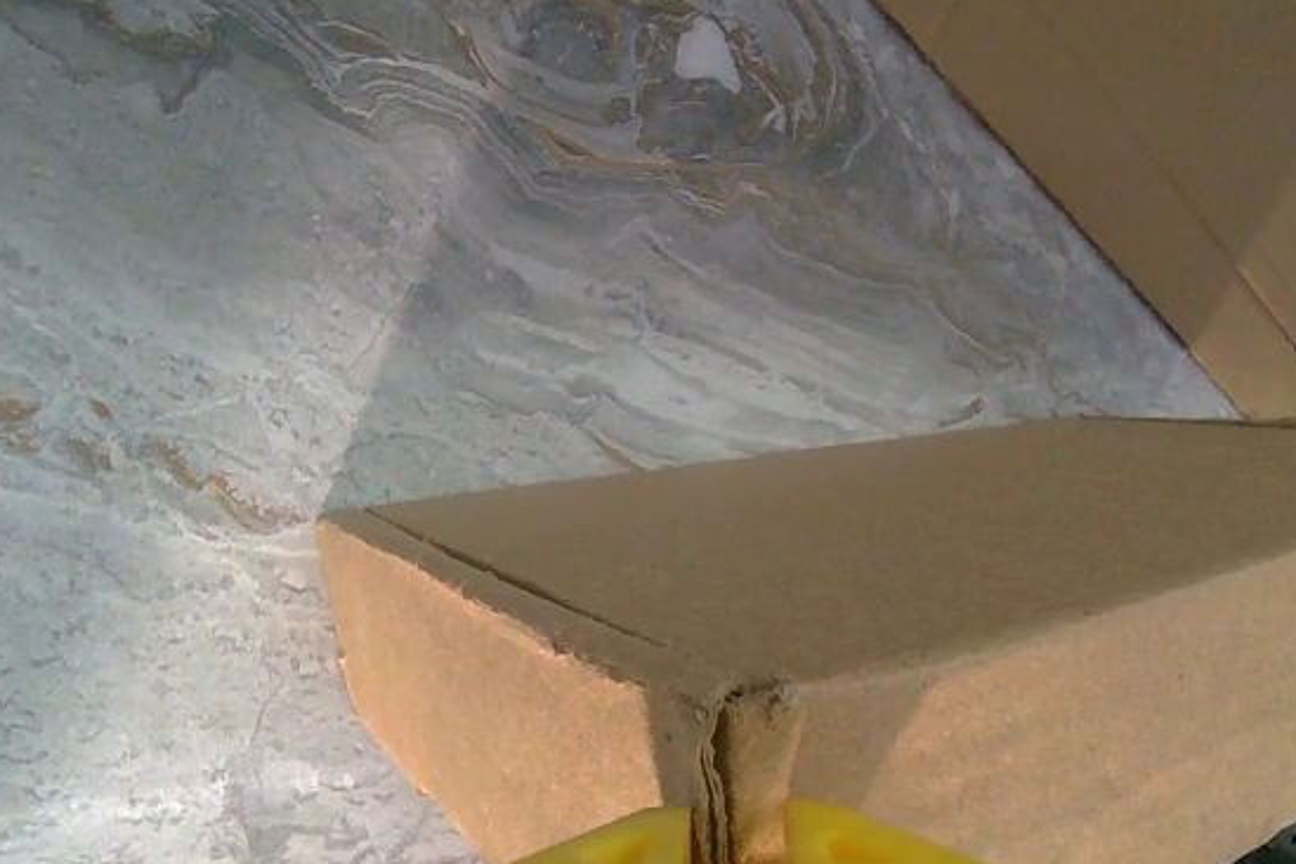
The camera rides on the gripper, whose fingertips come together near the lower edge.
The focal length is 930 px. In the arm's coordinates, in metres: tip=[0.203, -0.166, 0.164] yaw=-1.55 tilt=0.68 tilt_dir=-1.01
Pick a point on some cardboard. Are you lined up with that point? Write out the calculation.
Cardboard: at (1216, 102)
Going straight down, the gripper lands at: (617, 775)
Error right in the image ~ 0.357 m
Error up in the image ~ 0.171 m
Image right, in the arm's axes = (cos(yaw), sin(yaw)) = (cos(-1.55), sin(-1.55)) = (0.021, -1.000)
Image up, in the arm's axes = (-sin(yaw), cos(yaw)) = (1.000, 0.021)
Move = error right * image right + error up * image up = 0.357 * (0.021, -1.000) + 0.171 * (1.000, 0.021) = (0.178, -0.353) m
Target = tip + move = (0.203, -0.166) + (0.178, -0.353) = (0.381, -0.519) m
Length of the move = sqrt(0.178**2 + (-0.353)**2) = 0.395 m
Lined up (within 0.02 m)? 0.395 >= 0.02, so no
